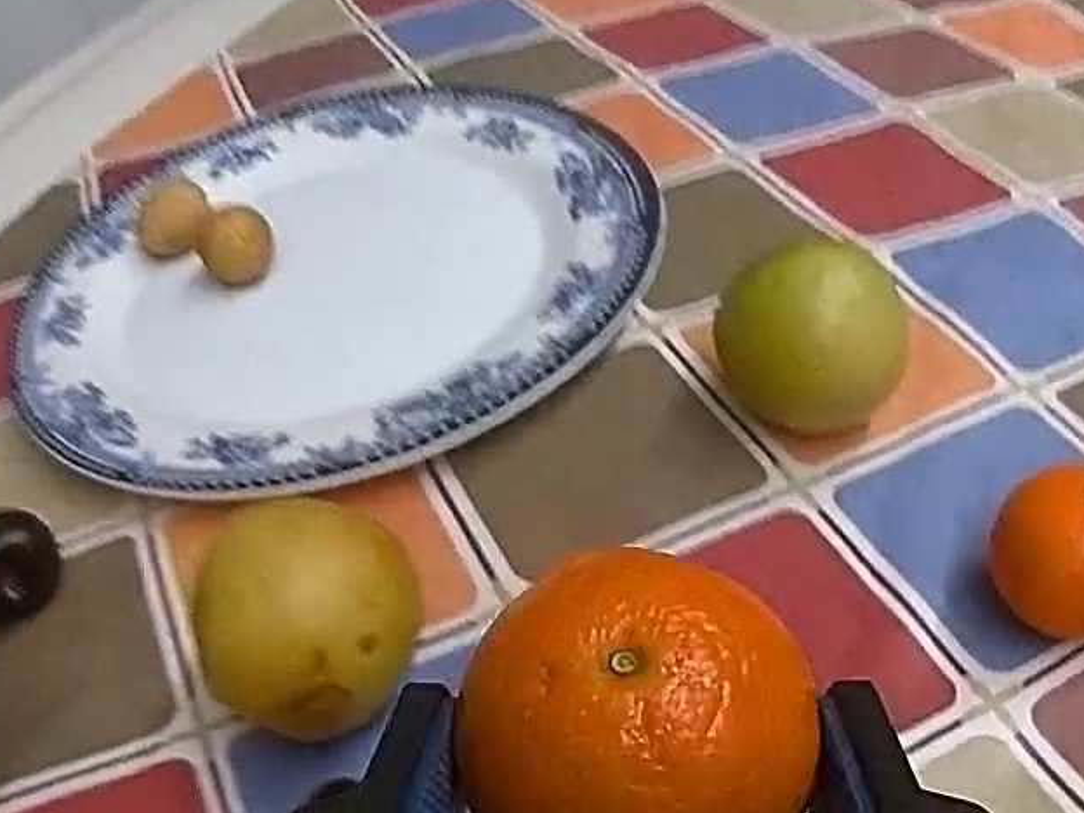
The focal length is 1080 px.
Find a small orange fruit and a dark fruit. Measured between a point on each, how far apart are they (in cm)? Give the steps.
Small orange fruit: pixel (634, 706), depth ≈ 10.0 cm
Dark fruit: pixel (7, 565), depth ≈ 23.1 cm
Gap across the image ≈ 15.5 cm
Depth gap = 23.1 - 10.0 = 13.1 cm
Straight-line distance = √(gap across the image² + depth gap²) = √(15.5² + 13.1²) = 20.3 cm
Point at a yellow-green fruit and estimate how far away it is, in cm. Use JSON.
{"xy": [306, 589], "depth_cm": 19.3}
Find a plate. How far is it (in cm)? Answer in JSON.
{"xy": [461, 244], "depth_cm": 34.3}
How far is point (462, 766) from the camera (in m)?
0.11
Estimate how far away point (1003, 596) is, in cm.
22.3
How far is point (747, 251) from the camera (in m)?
0.34
